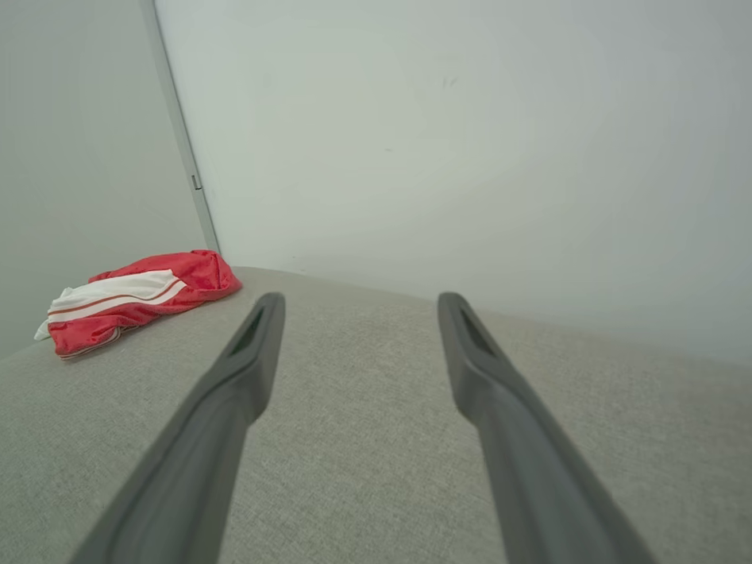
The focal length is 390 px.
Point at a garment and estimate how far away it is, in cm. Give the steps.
Location: (176, 280)
Opposite edges: (35, 336), (223, 260)
Size in the image = sqrt((223 - 35)**2 + (336 - 260)**2) = 203 px
Physical size ~ 27.2 cm
Distance = focal length * physical size / size in the image = 390 * 27.2 / 203 = 52.3 cm
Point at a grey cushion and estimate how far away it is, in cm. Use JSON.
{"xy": [723, 447], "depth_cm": 23.7}
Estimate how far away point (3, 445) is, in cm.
31.5
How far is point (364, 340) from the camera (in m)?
0.394
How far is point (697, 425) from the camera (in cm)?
25.7
